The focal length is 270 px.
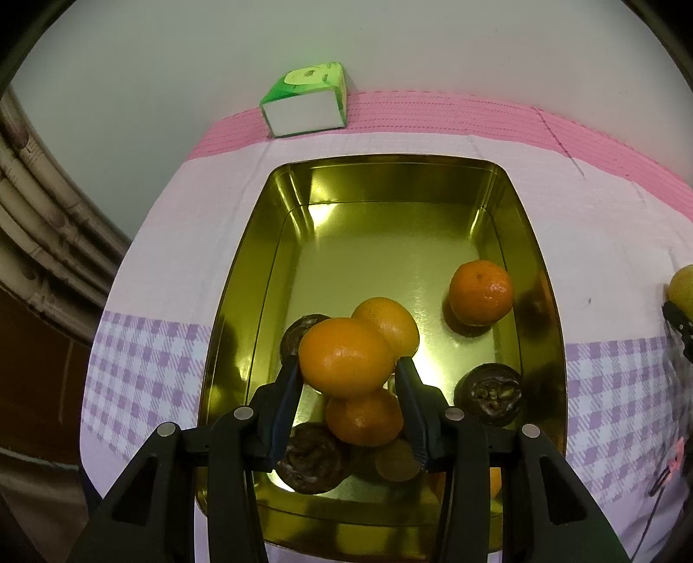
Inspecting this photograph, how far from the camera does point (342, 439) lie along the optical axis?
0.375ft

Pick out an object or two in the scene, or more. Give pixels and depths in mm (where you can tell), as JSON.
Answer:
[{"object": "glossy green-and-white box", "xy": [306, 102], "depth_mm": 246}, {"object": "mirror-bright gold tin", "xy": [390, 191]}]

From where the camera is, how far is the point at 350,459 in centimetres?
11.6

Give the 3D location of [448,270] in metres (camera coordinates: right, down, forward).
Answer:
(0.070, -0.015, 0.173)

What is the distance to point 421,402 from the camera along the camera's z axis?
8.2cm

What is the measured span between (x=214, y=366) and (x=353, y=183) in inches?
6.24

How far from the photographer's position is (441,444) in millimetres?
66

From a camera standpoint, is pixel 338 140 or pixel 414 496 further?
pixel 338 140

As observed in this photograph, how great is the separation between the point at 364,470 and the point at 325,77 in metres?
0.378

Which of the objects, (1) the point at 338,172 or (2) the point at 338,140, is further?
(2) the point at 338,140

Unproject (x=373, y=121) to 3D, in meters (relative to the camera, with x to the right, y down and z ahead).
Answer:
(0.033, -0.212, 0.279)

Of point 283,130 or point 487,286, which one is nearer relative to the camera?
point 487,286

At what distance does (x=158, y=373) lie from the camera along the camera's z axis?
0.167 m

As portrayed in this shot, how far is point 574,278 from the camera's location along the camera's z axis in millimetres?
153

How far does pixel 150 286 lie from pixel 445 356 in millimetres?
261

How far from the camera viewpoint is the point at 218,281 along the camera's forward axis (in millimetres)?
196

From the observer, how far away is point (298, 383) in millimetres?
101

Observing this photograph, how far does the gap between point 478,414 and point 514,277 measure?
0.090 m
